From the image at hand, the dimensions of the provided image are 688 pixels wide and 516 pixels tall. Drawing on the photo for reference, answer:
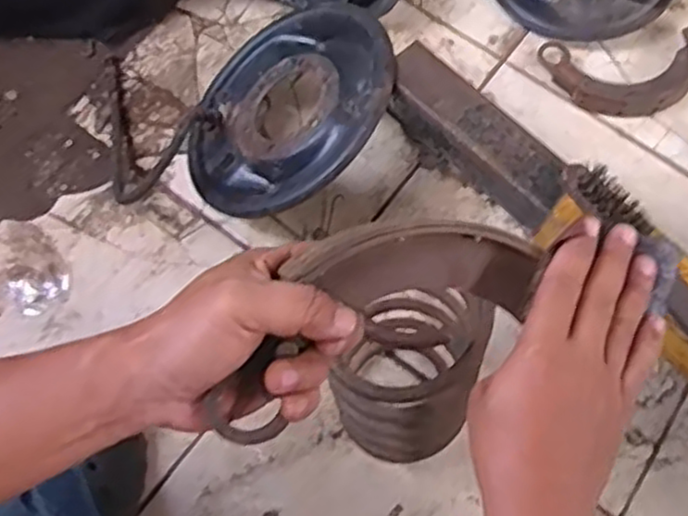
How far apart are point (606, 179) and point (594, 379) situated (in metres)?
0.34

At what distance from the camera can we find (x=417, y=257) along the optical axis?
1.285ft

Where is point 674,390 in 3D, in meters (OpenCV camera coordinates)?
(0.374, 0.148, 0.800)

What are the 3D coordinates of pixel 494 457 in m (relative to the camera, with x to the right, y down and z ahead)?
(0.075, 0.095, 0.362)

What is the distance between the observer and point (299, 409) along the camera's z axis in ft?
1.19

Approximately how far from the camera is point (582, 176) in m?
0.67

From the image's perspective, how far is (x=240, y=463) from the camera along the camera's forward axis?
0.80 meters

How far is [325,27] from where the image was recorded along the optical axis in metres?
0.86

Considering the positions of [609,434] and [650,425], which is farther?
[650,425]

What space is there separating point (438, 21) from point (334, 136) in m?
0.31

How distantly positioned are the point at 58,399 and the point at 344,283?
0.456 ft

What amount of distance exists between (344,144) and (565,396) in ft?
1.47

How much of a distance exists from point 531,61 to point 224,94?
402mm

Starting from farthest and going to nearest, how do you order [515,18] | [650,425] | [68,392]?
1. [515,18]
2. [650,425]
3. [68,392]

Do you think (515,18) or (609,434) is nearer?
(609,434)

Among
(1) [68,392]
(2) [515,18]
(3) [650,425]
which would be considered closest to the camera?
(1) [68,392]

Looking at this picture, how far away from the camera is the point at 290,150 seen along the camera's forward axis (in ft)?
2.63

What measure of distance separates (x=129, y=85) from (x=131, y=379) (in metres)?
0.68

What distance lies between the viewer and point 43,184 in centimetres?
92.6

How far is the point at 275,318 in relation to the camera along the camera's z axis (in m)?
0.35

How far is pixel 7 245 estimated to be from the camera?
88.7 cm

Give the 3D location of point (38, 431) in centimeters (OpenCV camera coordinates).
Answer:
(-13.2, 7.4, 35.8)
